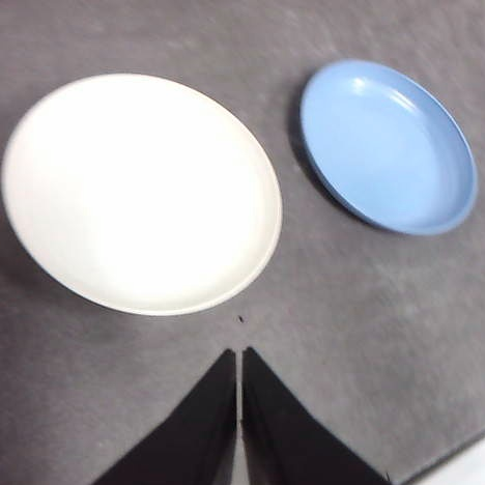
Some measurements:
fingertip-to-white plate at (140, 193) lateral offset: 7.9 centimeters to the left
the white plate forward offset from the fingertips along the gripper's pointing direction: 25.4 centimeters
